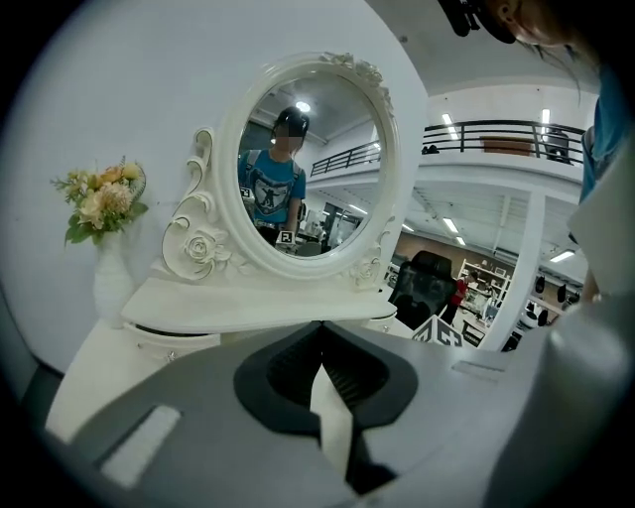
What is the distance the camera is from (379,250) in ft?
1.75

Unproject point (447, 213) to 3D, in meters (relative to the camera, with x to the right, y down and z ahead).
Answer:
(3.345, -0.958, 3.138)

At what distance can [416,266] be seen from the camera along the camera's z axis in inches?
45.88

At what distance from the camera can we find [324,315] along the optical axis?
1.154ft

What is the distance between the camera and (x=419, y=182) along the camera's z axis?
2321 millimetres

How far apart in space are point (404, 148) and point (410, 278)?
106.0cm

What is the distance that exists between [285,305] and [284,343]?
0.29m

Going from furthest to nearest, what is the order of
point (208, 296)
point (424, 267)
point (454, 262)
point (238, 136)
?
point (454, 262) > point (424, 267) > point (208, 296) > point (238, 136)

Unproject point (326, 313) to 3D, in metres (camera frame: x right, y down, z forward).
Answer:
(0.019, 0.159, 0.364)

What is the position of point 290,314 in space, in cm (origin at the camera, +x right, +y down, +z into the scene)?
(-6.4, 14.1, 31.4)

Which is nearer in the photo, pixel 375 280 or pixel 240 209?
pixel 240 209

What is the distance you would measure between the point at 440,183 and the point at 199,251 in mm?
3058

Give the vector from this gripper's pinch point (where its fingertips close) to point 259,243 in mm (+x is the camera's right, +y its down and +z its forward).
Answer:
(-140, -69, 207)

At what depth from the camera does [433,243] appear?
403.9 centimetres

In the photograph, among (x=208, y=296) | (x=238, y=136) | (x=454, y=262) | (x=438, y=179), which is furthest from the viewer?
(x=454, y=262)

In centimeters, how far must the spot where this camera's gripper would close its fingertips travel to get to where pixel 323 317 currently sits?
25.3

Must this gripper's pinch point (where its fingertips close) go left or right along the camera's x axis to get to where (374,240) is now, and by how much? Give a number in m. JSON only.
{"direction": "right", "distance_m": 0.183}

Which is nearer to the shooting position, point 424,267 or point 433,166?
point 424,267

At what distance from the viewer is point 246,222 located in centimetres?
29.0

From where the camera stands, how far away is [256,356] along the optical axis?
59 mm

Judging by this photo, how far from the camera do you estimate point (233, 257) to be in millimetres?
308

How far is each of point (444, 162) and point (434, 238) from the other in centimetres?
287.7

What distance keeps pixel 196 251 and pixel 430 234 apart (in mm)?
5309

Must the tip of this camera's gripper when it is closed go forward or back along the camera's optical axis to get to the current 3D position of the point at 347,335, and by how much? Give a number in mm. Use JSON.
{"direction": "back", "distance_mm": 29}

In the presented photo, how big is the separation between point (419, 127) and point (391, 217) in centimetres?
53.0

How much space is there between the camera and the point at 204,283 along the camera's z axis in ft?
0.94
